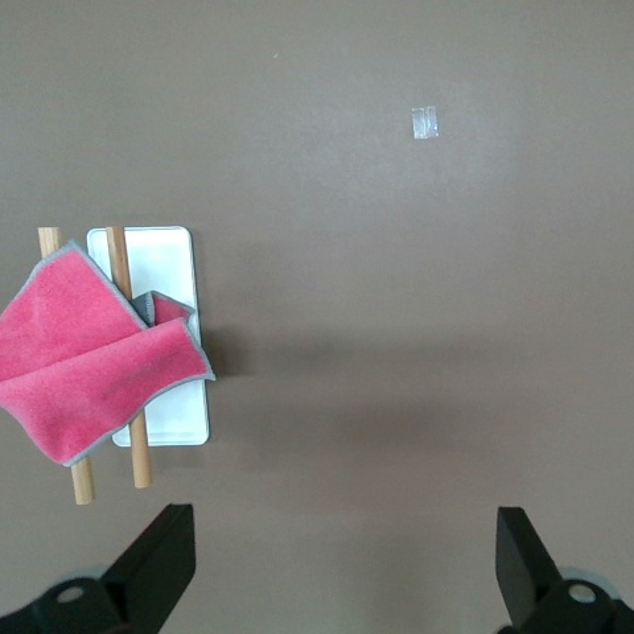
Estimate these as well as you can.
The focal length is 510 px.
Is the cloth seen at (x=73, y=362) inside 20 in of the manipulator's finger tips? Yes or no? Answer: yes
